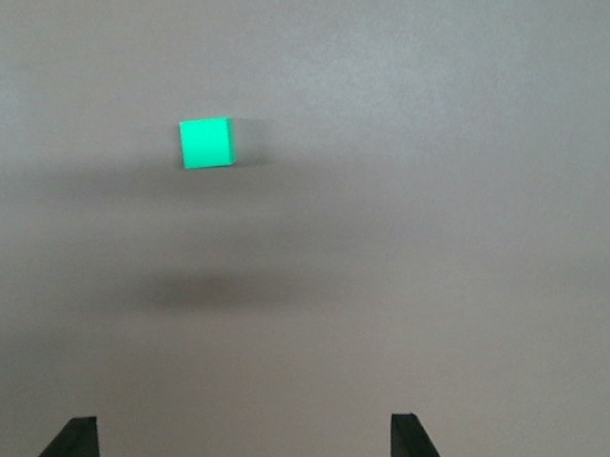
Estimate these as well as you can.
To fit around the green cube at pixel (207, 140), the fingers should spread 3.8 centimeters.
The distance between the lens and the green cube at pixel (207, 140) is 36.7 centimeters.
